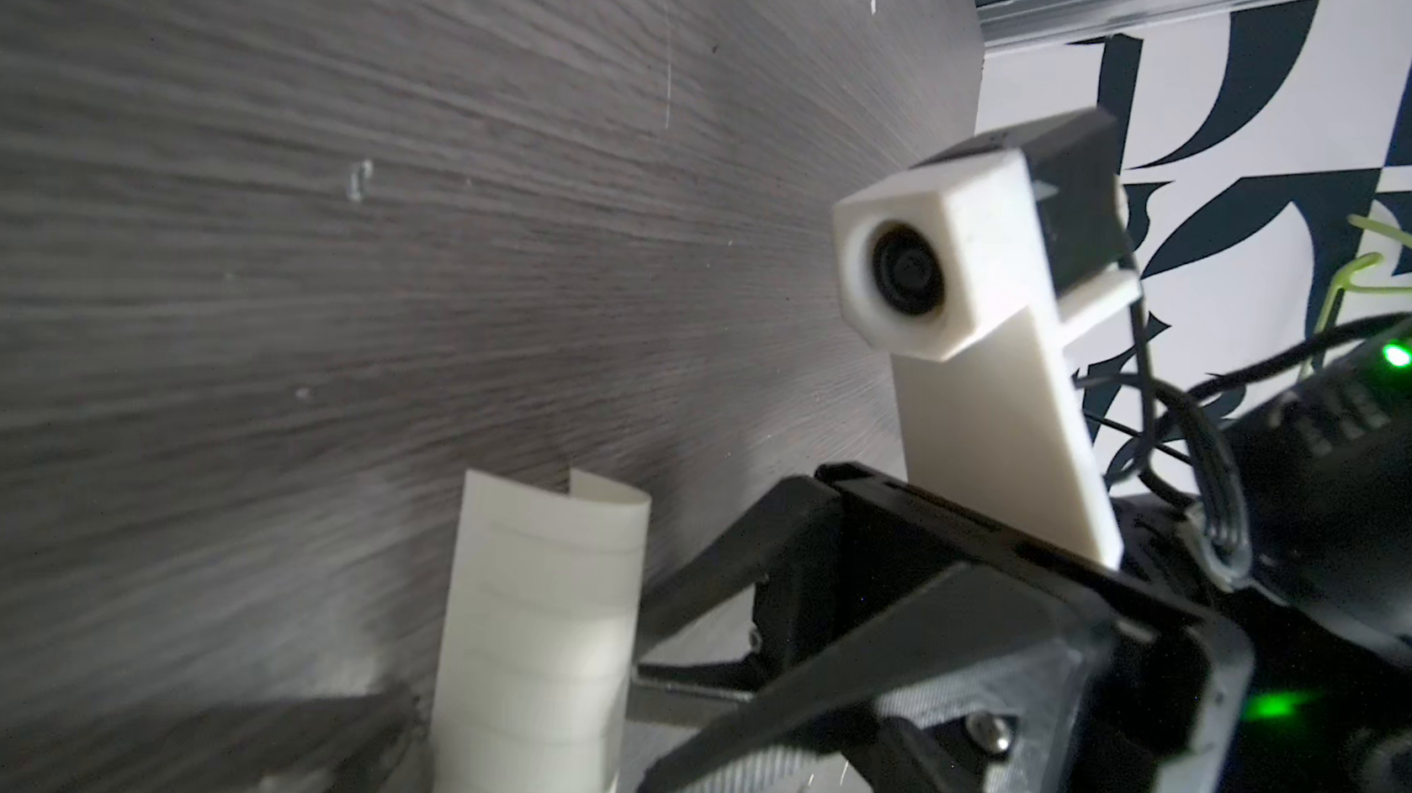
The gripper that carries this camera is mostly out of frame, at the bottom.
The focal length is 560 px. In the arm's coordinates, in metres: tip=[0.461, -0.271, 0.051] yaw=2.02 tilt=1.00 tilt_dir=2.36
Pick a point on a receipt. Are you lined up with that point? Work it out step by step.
Receipt: at (531, 716)
Spot straight below the gripper: (641, 750)
Offset right in the picture ~ -0.010 m
Offset up in the picture ~ 0.005 m
Picture right, in the arm's axes = (cos(yaw), sin(yaw)) = (cos(2.02), sin(2.02)) = (-0.434, 0.901)
Picture up, in the arm's axes = (-sin(yaw), cos(yaw)) = (-0.901, -0.434)
Move = offset right * picture right + offset up * picture up = -0.010 * (-0.434, 0.901) + 0.005 * (-0.901, -0.434) = (0.000, -0.011) m
Target = tip + move = (0.461, -0.271) + (0.000, -0.011) = (0.461, -0.282) m
Distance to move = sqrt(0.000**2 + (-0.011)**2) = 0.011 m
Lined up (within 0.02 m)? 0.011 < 0.02, so yes
